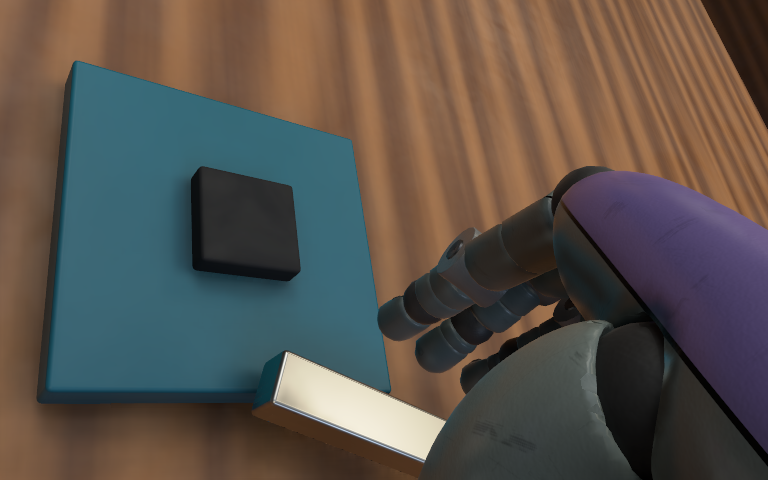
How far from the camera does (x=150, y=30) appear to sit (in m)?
0.313

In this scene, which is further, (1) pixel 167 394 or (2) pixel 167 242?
(2) pixel 167 242

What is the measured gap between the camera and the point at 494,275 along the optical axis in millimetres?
152

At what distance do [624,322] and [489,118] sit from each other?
398mm

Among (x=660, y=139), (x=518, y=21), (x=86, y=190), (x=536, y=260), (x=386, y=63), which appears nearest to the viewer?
(x=536, y=260)

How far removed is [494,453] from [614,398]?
1.7 centimetres

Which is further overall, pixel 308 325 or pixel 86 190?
pixel 308 325

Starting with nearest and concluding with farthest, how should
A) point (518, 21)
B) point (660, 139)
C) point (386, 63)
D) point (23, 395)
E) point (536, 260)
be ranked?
point (536, 260), point (23, 395), point (386, 63), point (518, 21), point (660, 139)

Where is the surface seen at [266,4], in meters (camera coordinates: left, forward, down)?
(0.071, 0.375, -0.142)

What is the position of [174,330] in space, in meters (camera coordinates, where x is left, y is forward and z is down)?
(0.078, 0.232, 0.034)

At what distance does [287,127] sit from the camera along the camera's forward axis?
0.314m

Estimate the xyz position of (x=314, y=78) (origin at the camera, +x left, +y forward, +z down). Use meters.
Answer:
(0.042, 0.371, -0.097)

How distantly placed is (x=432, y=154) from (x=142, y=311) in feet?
0.759

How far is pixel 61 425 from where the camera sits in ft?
0.696

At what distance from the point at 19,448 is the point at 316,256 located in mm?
136

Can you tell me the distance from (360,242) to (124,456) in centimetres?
14.1

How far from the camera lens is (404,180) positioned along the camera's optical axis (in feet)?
1.241

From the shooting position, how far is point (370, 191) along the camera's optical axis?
0.356 metres

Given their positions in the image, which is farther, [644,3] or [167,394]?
[644,3]

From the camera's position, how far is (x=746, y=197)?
74.0cm

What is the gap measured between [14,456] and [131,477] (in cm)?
3.8

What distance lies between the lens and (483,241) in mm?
152

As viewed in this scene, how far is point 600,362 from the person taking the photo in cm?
8.1
